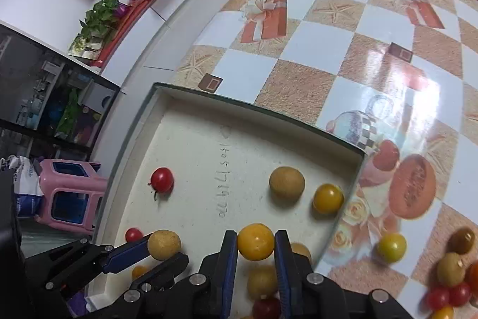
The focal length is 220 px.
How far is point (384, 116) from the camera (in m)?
0.153
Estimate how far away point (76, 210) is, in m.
0.940
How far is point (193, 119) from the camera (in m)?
0.207
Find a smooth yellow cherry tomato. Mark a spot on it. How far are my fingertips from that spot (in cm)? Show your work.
Where the fingertips would meet: at (256, 243), depth ~ 12.9 cm
Smooth yellow cherry tomato: at (255, 241), depth ~ 11.6 cm
Ahead = object depth - fingertip depth = 11.6 - 12.9 = -1.3 cm
Right of the fingertips ~ -0.1 cm
Down from the fingertips ~ -0.5 cm
Total distance = sqrt(ahead**2 + right**2 + down**2) = sqrt((-1.3)**2 + (-0.1)**2 + (-0.5)**2) = 1.4 cm
